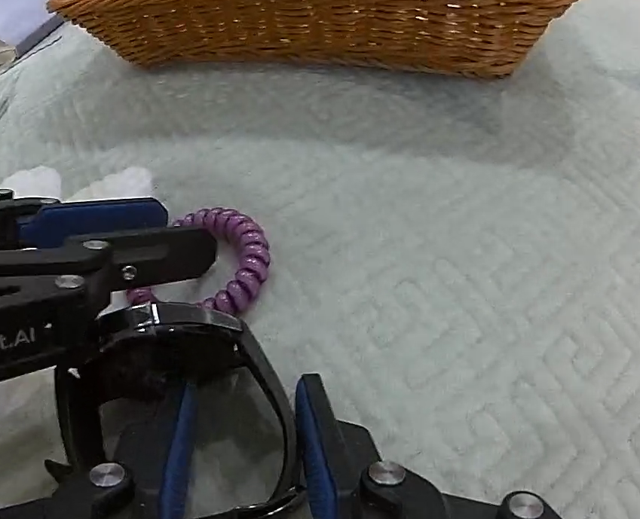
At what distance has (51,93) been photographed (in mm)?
262

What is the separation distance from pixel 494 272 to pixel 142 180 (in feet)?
0.489

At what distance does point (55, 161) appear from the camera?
21.1 centimetres

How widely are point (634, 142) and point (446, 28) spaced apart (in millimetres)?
108

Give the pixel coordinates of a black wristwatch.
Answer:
(200, 414)

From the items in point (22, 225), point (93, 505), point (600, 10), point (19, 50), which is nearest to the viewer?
point (93, 505)

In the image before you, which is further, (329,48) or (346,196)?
(329,48)

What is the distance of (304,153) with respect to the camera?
0.631 ft

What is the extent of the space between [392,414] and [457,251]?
0.062 metres

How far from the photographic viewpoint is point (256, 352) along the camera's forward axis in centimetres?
11.4

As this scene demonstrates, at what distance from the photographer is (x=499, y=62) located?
20.9 cm

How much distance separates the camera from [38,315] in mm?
81

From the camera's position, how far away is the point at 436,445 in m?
0.116

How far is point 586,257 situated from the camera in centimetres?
15.0

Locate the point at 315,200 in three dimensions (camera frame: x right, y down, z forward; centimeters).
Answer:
(-0.2, -2.2, 17.5)

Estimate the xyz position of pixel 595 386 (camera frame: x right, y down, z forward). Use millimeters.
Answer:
(87, 37, 121)

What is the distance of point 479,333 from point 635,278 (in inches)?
2.77

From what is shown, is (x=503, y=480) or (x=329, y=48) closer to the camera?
(x=503, y=480)
